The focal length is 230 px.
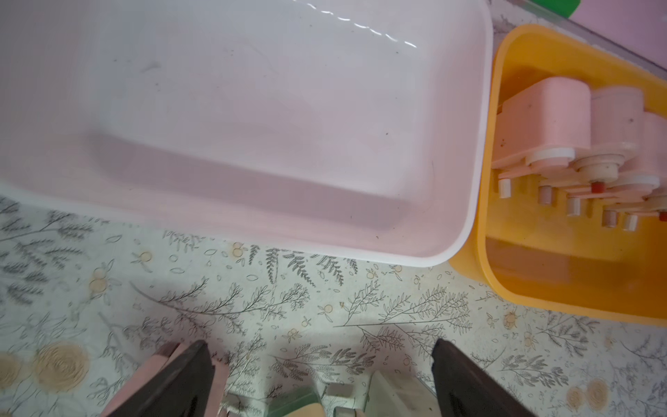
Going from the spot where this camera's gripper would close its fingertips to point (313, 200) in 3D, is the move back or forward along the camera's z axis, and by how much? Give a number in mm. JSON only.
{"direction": "forward", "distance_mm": 144}

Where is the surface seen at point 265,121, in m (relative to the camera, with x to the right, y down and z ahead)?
(-0.059, -0.088, 0.232)

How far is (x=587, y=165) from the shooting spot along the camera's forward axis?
237 millimetres

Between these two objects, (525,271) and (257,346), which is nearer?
(257,346)

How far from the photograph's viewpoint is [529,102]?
0.727ft

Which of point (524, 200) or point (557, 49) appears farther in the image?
point (524, 200)

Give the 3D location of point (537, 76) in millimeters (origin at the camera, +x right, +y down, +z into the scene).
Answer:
(241, -148, 264)

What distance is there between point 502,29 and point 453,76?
0.15 m

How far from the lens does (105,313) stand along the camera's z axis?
0.20 meters

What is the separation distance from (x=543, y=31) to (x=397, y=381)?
34.3 centimetres

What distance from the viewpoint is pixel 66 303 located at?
0.644 ft

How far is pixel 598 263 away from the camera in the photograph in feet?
1.03

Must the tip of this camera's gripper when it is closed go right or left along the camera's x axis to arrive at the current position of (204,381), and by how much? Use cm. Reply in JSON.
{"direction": "left", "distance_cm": 4.6}

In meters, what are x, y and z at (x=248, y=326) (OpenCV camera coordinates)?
(-0.073, 0.100, 0.224)

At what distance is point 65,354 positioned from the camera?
0.20 metres

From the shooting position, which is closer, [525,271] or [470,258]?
[470,258]

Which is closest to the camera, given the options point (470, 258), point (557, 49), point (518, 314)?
point (470, 258)

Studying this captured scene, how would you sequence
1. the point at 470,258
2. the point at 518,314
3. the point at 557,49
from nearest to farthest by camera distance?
the point at 470,258, the point at 557,49, the point at 518,314

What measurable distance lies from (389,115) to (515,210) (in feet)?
0.64

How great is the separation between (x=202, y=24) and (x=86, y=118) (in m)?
0.13

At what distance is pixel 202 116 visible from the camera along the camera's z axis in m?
0.22

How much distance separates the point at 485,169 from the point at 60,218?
1.200 feet

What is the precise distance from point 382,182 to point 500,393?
0.676ft

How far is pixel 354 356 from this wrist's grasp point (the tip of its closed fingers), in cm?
17.5

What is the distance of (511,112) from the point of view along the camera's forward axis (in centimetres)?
23.7

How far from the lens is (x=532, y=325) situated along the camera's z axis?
0.951 feet

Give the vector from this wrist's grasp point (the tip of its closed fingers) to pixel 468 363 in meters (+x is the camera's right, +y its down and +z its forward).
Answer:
(0.048, -0.004, -0.018)
